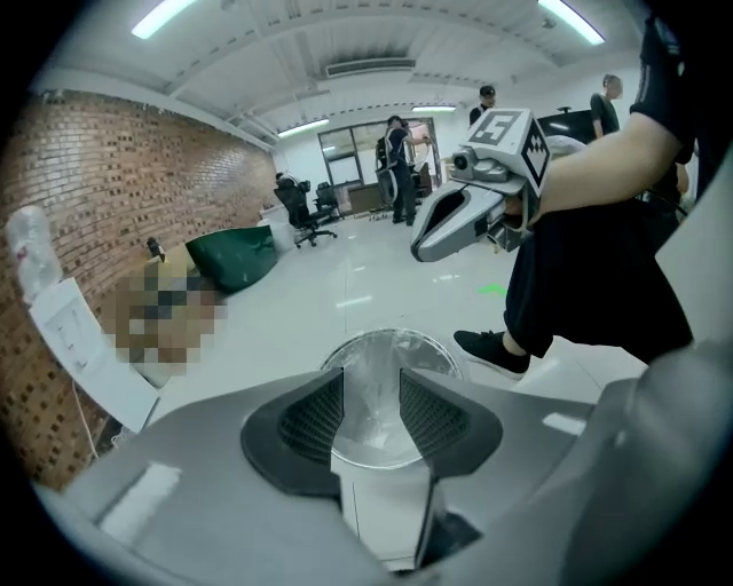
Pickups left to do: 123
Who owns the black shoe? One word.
Unknown
Is the lined basket near (425, 350) at a shallower depth than point (330, 310)? Write 1 for yes and 0 for no.
1
What's the as-the-crow-flies distance from the lined basket near (425, 350) to point (451, 214)? (Unit: m) Use a full sentence.
The segment joining the lined basket near (425, 350) and point (451, 214) has a length of 0.24 m.
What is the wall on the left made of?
Brick.
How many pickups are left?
123 pickups
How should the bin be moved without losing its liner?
Hold it by the rim, pinching the liner against the edge, and keep it upright.
Is point (317, 131) farther from the camera than point (364, 235), or is it the other way around? Use a full sentence.
Between point (317, 131) and point (364, 235), the object deeper in the scene is point (317, 131).
